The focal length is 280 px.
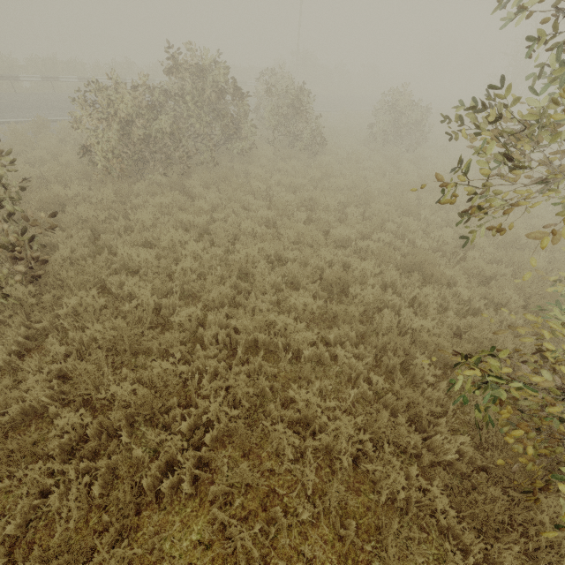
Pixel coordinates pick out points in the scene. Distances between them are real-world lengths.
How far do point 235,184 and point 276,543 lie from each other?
8554 millimetres

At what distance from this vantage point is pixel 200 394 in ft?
13.3

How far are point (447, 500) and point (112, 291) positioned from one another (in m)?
6.12

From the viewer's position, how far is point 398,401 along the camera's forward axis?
13.2ft

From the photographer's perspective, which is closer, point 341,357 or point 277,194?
point 341,357

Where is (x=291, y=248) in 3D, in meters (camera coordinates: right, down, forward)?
(0.23, -0.86, 7.15)

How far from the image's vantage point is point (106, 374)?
3.96 m

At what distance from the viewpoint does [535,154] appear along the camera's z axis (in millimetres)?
16344

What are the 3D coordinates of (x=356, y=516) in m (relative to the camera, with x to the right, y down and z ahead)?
(0.86, 2.72, 3.29)

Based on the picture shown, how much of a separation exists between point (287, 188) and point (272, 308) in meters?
6.29

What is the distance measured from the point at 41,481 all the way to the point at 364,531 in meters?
3.58

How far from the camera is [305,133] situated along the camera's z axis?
11938 millimetres

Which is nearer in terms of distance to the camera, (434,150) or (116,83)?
(116,83)

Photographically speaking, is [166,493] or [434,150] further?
[434,150]

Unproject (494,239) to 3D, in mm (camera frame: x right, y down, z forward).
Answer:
(6112, -1233, 8133)

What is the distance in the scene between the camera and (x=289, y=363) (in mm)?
4777

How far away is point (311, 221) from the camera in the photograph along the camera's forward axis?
28.6ft

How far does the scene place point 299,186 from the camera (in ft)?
31.7

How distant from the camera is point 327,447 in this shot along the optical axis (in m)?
3.72

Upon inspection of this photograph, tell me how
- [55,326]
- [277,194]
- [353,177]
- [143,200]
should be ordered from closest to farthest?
[55,326] → [143,200] → [277,194] → [353,177]

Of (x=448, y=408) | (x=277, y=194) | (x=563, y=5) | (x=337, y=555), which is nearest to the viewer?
(x=337, y=555)
